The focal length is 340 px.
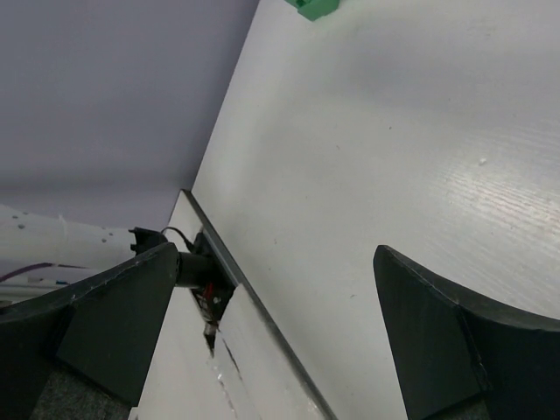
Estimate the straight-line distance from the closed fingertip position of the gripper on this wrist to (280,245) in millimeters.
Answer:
329

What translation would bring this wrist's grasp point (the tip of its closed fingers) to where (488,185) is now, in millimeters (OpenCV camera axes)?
(162, -36, 115)

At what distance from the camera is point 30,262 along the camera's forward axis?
464mm

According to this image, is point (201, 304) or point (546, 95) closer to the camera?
point (546, 95)

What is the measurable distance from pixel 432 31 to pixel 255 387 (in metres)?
0.463

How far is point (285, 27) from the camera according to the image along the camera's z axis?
599mm

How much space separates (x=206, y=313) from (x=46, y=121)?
19.08 inches

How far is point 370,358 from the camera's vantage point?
0.319 meters

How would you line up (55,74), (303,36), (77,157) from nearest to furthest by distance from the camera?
(303,36) → (55,74) → (77,157)

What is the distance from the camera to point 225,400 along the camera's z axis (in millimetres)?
508

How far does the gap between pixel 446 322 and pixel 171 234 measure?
2.655 feet

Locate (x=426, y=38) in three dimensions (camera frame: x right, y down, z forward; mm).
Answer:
(140, -171, 344)

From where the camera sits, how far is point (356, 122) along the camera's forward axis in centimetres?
40.1

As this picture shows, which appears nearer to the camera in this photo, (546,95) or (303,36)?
(546,95)

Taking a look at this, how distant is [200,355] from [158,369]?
0.726 feet

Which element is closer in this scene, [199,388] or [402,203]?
[402,203]

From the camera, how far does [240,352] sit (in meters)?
0.497

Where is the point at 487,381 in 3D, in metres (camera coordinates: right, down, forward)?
(0.038, 0.033, 0.064)

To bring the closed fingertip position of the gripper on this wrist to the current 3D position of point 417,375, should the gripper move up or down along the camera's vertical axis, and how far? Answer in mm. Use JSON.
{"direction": "down", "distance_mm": 29}

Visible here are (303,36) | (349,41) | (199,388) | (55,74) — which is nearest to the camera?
(349,41)

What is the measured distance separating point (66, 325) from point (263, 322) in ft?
1.338

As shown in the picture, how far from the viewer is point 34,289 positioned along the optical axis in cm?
69.2

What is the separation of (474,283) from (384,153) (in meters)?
0.156

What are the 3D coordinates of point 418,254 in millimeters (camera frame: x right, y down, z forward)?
(115, 41, 302)

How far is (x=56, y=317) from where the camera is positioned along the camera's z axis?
7.4cm

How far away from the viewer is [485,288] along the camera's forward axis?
25.2cm

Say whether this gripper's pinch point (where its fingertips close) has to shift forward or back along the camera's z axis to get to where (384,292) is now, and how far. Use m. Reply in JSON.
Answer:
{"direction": "back", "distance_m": 0.018}
